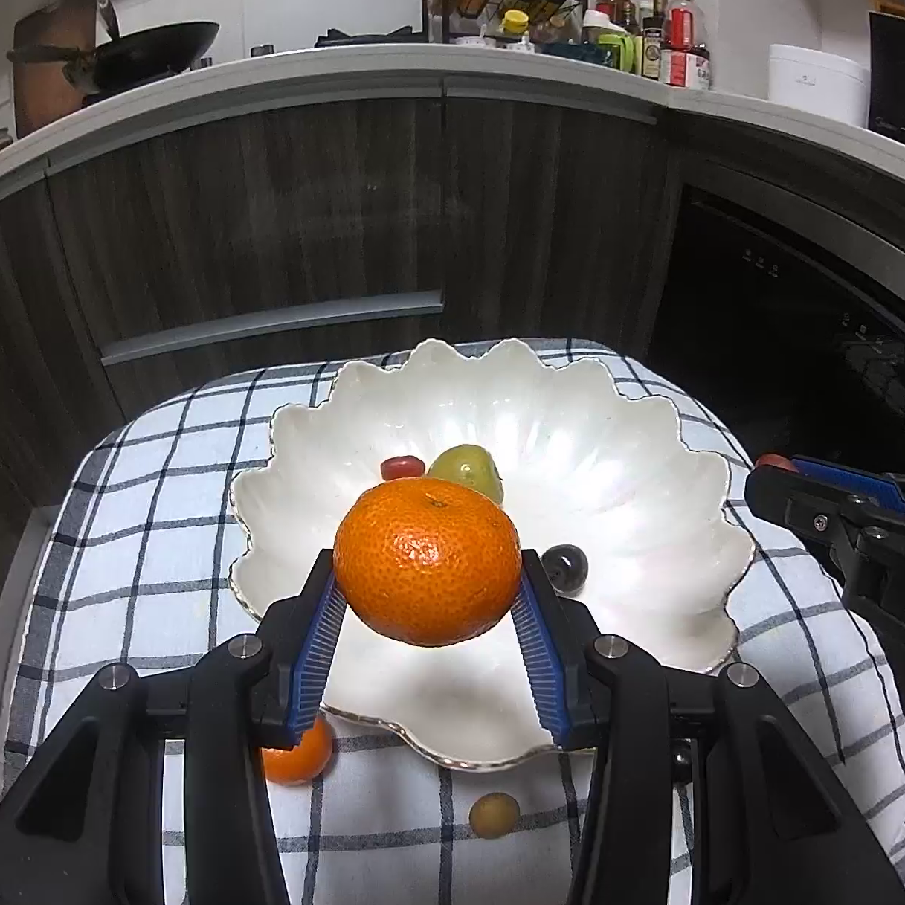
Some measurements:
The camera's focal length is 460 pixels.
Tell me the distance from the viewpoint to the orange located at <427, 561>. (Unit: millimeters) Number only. 92
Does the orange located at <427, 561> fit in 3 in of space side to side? yep
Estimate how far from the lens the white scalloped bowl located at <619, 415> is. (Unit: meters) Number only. 0.303
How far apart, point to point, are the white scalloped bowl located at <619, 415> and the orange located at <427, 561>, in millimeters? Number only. 256
